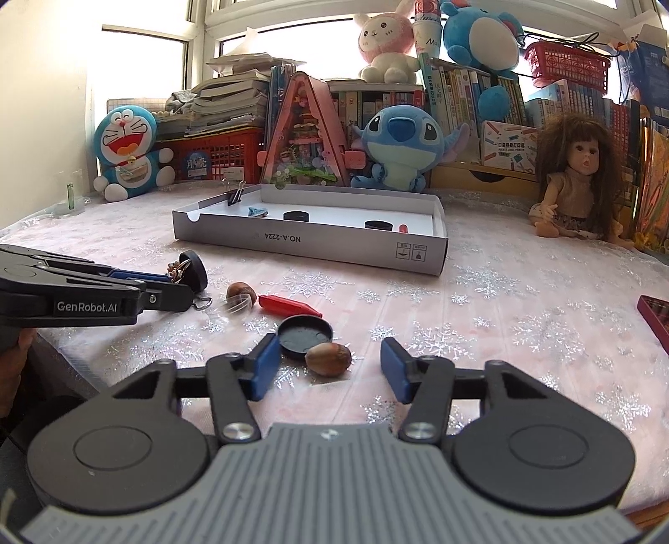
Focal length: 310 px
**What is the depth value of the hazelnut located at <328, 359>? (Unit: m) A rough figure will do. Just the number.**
0.15

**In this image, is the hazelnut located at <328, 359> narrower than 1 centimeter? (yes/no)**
no

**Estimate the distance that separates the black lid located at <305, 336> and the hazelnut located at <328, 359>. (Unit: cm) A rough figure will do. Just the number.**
3

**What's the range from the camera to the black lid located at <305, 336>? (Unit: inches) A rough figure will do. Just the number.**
7

